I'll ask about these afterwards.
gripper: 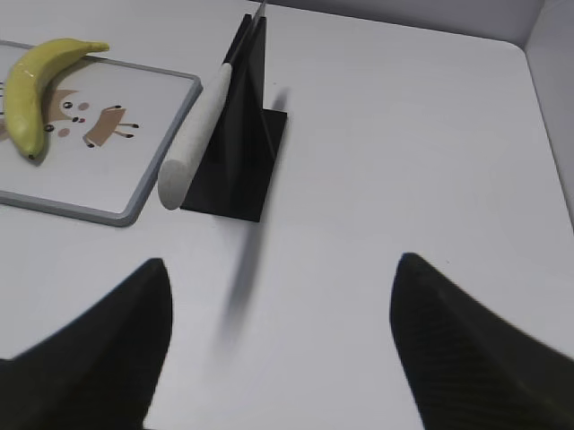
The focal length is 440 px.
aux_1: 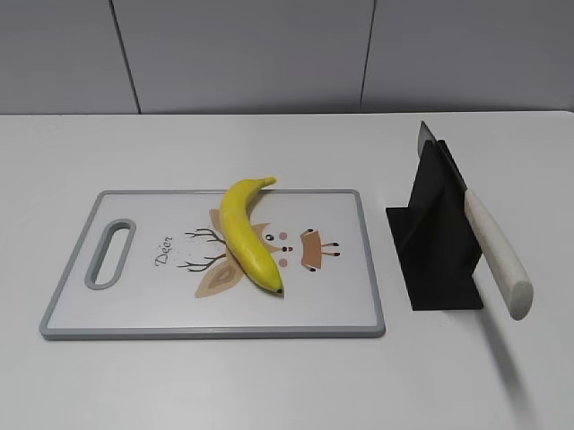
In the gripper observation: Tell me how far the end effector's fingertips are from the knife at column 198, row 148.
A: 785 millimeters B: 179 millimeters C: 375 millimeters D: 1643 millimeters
B: 179 millimeters
